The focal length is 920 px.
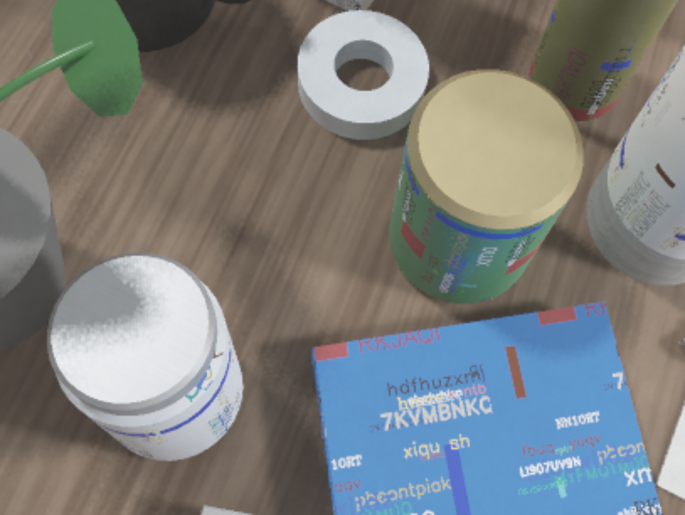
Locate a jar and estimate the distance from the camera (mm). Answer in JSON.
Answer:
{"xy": [147, 355], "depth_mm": 332}

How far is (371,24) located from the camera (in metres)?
0.492

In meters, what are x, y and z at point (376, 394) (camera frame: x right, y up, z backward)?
(0.016, -0.061, -0.420)

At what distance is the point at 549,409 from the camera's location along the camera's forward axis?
41.9cm

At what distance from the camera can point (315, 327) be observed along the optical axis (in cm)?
45.5

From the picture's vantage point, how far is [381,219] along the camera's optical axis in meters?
0.475

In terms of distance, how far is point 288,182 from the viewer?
18.91 inches

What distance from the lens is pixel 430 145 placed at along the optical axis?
367 mm

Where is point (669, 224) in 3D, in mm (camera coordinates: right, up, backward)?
(148, 14, -403)

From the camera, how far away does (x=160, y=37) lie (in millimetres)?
495

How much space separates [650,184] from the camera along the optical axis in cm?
39.3
